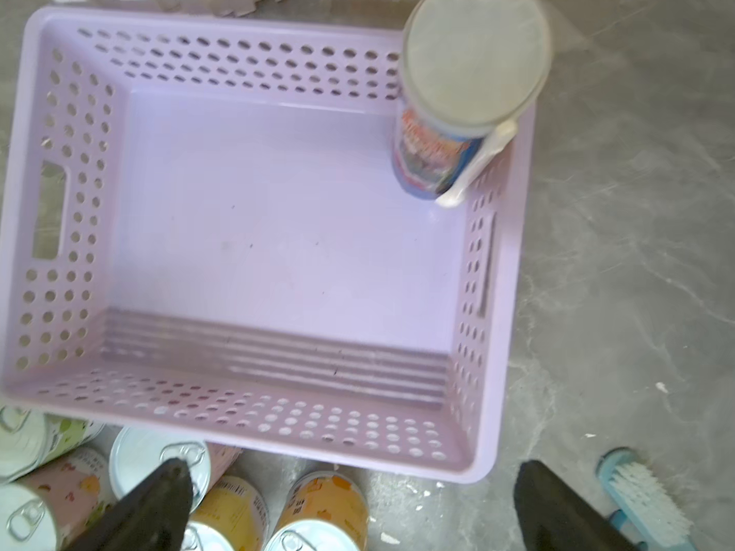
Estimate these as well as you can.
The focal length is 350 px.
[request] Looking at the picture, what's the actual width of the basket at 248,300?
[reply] 0.344 m
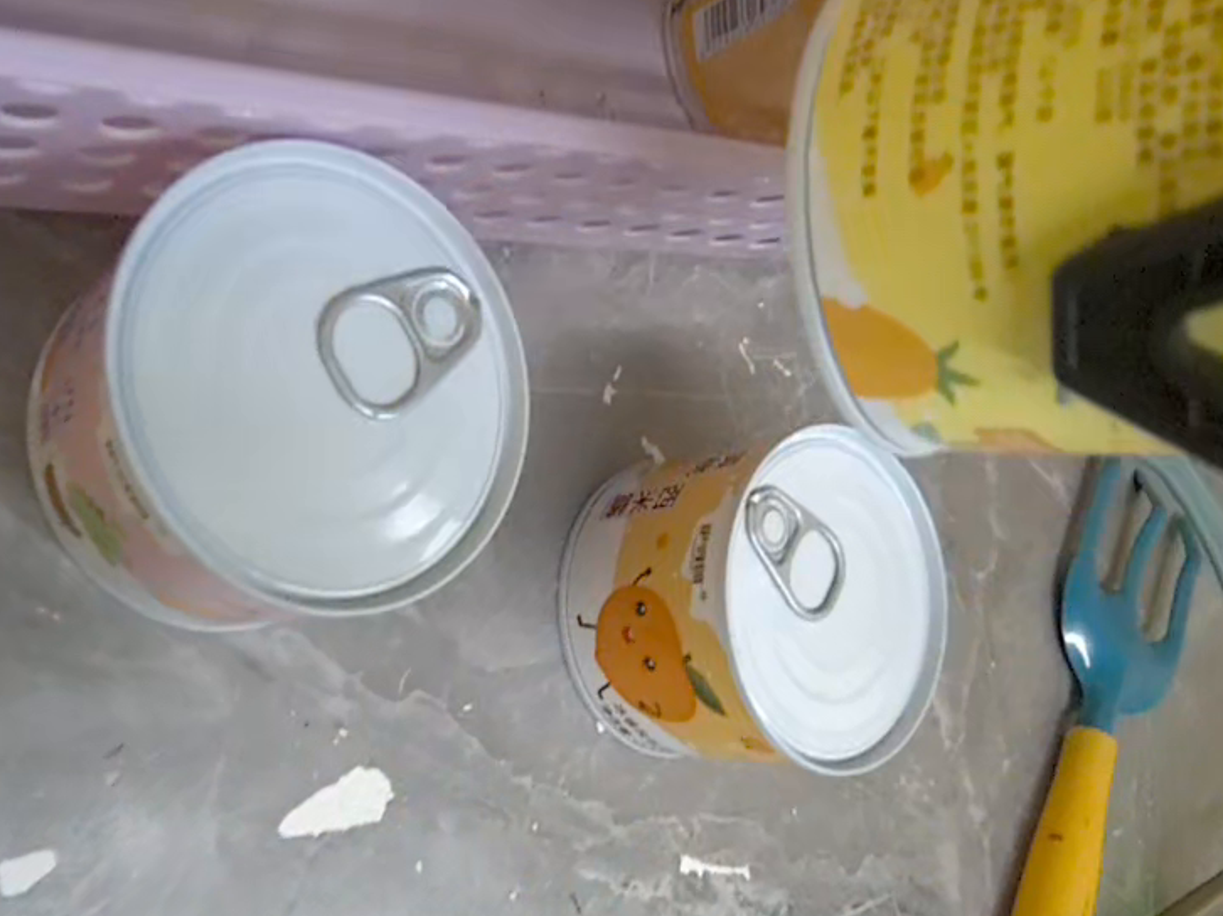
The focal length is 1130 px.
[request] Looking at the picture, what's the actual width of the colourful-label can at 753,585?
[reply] 0.064 m
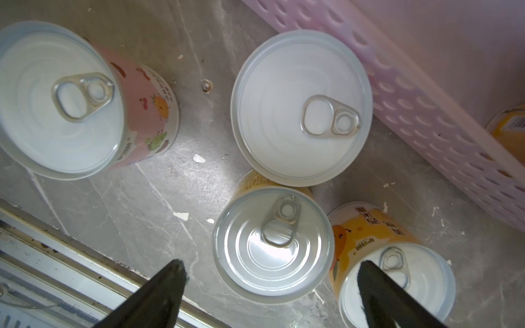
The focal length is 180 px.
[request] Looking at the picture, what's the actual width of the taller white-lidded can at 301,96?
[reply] 0.077 m
